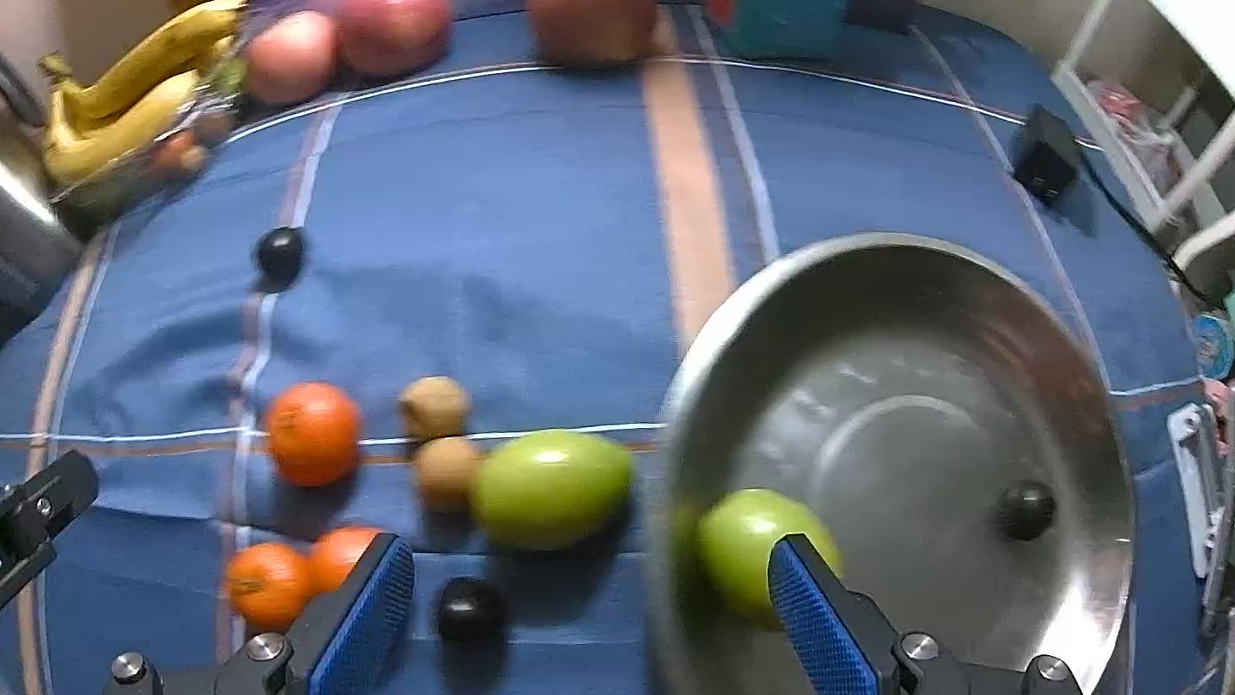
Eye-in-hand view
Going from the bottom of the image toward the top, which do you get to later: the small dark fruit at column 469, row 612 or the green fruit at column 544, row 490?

the green fruit

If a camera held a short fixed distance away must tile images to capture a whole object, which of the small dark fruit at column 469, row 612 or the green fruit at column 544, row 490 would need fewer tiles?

the small dark fruit

